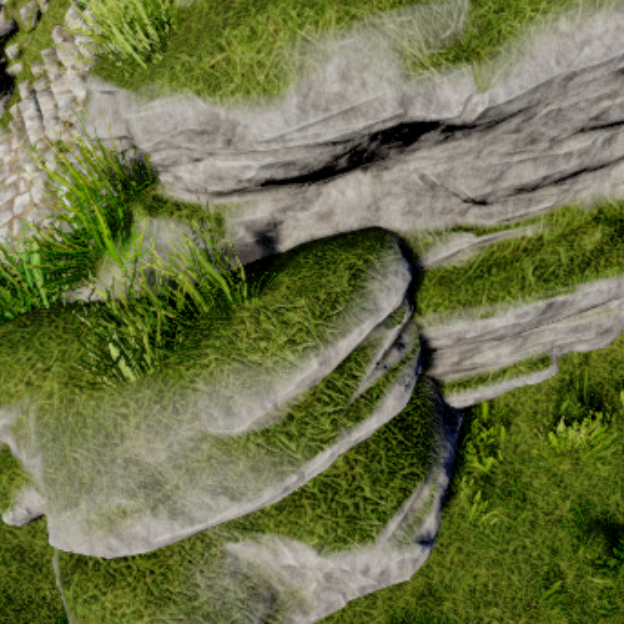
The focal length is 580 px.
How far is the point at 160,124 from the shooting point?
4.21m

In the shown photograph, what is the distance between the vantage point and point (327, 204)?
4.67 metres

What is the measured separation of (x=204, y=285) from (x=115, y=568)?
7.34 ft

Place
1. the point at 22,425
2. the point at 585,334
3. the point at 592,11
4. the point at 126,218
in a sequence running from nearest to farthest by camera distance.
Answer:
the point at 592,11, the point at 22,425, the point at 126,218, the point at 585,334

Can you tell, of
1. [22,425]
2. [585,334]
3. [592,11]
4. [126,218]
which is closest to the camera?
[592,11]

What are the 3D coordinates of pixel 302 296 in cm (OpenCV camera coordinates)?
(-7, -8, 392)

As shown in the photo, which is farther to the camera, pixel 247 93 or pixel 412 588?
pixel 412 588

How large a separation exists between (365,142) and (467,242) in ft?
4.38

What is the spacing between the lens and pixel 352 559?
388 cm

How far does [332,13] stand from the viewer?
3.84 metres

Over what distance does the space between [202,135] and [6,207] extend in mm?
6042

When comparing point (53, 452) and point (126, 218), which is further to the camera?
point (126, 218)

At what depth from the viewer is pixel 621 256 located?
4.73 meters

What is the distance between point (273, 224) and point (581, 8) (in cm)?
242

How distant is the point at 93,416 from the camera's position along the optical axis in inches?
151

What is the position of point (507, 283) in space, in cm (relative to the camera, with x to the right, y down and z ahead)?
(154, -19, 470)

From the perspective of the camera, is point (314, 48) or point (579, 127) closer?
point (314, 48)

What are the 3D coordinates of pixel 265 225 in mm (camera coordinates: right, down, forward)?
(-372, -653, 4728)

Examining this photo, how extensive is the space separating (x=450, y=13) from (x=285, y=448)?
294 centimetres

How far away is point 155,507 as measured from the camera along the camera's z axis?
3.64 m

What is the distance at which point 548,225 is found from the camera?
497 centimetres

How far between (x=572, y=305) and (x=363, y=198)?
1.87 meters

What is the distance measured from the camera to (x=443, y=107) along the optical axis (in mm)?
3894
